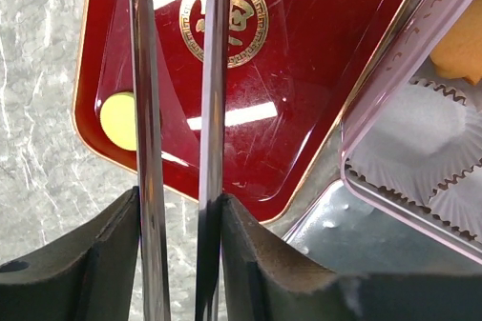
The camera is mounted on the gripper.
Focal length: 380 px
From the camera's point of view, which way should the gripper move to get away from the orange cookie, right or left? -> left
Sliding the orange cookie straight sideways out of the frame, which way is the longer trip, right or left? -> left
